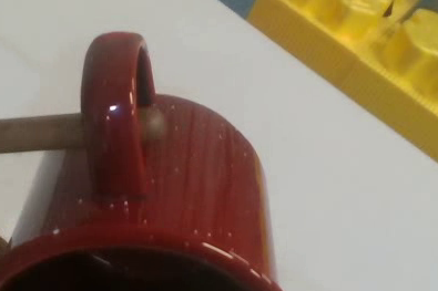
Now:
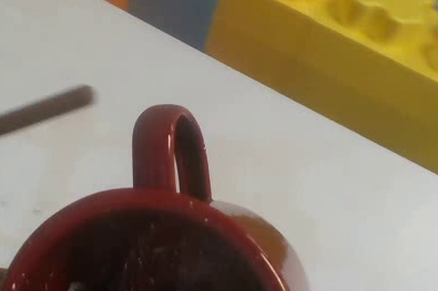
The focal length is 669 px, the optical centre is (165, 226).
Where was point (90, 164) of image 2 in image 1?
hidden
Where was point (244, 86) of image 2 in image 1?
[305, 79]
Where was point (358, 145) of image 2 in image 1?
out of view
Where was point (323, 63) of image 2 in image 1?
hidden
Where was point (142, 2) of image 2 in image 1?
hidden
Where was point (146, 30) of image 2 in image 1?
out of view
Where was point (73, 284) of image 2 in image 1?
moved
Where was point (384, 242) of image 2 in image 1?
out of view
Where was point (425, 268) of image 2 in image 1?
out of view
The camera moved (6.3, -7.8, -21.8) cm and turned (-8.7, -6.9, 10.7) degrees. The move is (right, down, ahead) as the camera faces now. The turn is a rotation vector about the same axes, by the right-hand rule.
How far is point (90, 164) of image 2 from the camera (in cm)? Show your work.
In image 1: hidden, so can't triangulate
Depth ~ 64.8 cm
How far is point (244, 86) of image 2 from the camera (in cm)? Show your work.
In image 1: (305, 79)
Lens distortion: small
Without the rotation = (305, 79) rotated by (8.7, 6.9, -10.7) degrees = (358, -72)
Shift in y = -72 - 86 = -158 px
Pixels from centre = -72 - 226 = -298 px
Depth = (focal length * move down - pixels from centre * move ahead) / shift = (669 * (-7.8) - (-298) * (-21.8)) / (-158) = (-5218.2 - 6496.4) / (-158) = -11714.6 / (-158) = 74.1 cm
